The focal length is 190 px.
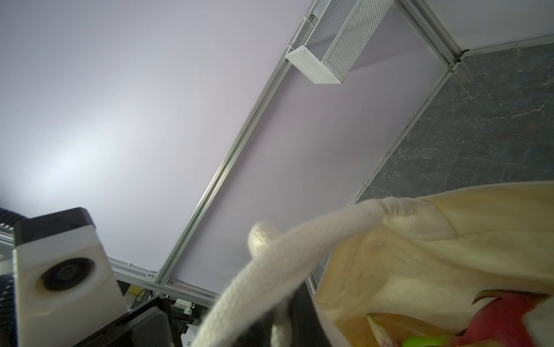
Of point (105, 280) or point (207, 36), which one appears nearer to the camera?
point (105, 280)

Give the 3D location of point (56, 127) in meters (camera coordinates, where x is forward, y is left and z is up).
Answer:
(0.468, 0.540, 0.088)

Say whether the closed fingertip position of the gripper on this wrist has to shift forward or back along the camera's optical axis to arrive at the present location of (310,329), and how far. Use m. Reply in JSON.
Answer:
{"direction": "back", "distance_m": 0.035}

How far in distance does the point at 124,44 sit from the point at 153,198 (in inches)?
14.43

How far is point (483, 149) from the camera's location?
373mm

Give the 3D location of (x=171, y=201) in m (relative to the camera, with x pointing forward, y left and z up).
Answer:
(0.571, 0.320, -0.094)

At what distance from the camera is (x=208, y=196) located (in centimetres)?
56.7

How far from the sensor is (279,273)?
7.2 cm

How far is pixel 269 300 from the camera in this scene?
0.222ft

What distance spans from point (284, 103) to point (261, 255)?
0.495 m

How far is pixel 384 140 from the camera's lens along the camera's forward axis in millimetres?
620

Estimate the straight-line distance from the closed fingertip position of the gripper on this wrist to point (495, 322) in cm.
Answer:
23.8

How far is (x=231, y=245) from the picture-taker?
650mm

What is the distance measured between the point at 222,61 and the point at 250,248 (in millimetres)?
496

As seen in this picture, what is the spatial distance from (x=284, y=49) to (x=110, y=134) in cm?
48.4

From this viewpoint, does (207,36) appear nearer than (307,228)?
No

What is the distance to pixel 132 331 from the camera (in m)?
0.137

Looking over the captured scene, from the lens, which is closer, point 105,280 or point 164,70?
point 105,280

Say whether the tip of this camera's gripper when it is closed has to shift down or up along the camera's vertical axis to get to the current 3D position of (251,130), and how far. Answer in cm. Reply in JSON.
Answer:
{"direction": "up", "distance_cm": 14.2}

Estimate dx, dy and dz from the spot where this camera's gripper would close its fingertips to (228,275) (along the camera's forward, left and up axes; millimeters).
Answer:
(597, 182, -312)

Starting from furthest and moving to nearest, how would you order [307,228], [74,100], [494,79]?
[74,100], [494,79], [307,228]

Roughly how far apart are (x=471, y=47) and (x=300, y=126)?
18.78 inches

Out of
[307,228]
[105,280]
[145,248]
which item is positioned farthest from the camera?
[145,248]

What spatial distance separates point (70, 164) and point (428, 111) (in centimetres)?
94.5

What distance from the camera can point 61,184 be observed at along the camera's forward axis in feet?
1.676

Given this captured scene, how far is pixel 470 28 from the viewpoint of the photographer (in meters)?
0.462

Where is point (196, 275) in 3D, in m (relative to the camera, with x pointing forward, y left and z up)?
(0.667, 0.288, -0.348)
